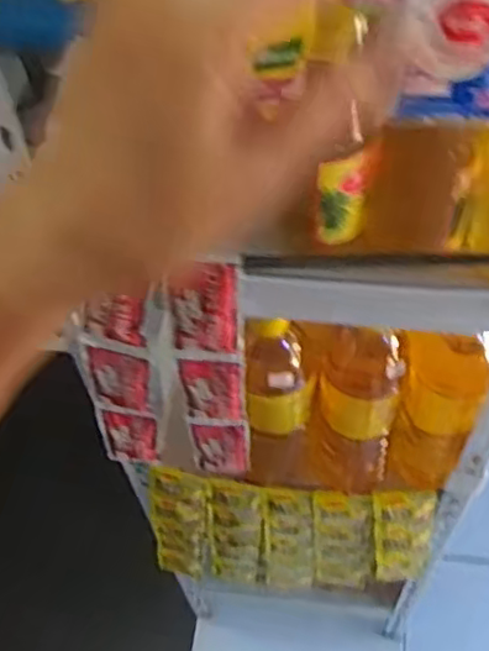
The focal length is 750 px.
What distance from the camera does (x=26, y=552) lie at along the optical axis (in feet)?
3.731

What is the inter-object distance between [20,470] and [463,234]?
78.9cm

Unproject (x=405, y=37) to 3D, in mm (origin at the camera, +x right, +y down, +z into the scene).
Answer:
(72, -128, 335)

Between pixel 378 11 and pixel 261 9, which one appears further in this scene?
pixel 378 11

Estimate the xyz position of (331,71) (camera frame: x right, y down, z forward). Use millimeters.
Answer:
(23, -67, 198)

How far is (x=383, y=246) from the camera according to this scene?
52.0cm

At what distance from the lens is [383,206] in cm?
50.7

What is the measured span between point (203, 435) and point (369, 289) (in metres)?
0.255

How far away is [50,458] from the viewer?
3.659 feet

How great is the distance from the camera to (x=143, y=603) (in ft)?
4.176

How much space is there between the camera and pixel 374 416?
2.312 feet

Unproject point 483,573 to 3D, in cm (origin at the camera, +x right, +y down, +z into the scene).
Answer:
(45.8, 47.6, 141.7)

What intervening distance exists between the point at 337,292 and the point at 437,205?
4.18 inches

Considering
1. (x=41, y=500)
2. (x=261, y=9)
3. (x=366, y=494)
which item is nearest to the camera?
(x=261, y=9)

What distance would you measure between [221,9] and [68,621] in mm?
1185

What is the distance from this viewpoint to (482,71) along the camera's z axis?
34.0cm

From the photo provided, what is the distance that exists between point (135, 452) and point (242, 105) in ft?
1.983

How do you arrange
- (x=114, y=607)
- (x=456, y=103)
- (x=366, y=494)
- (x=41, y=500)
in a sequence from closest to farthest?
(x=456, y=103)
(x=366, y=494)
(x=41, y=500)
(x=114, y=607)

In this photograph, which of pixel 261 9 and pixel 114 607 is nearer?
pixel 261 9

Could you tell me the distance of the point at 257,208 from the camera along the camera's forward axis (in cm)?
22.0

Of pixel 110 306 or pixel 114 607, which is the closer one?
pixel 110 306

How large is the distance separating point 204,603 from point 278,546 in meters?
0.498

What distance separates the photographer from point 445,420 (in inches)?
28.32
